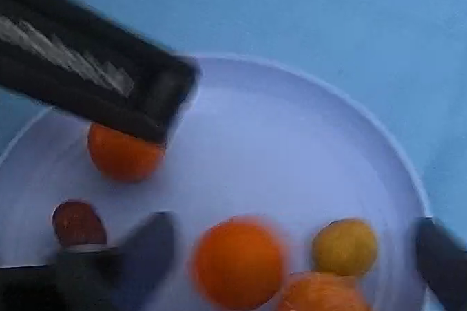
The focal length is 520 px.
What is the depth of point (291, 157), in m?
0.250
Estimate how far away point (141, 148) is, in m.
0.229
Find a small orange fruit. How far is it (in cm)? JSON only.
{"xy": [236, 267], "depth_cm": 18.6}
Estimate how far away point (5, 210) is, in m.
0.209
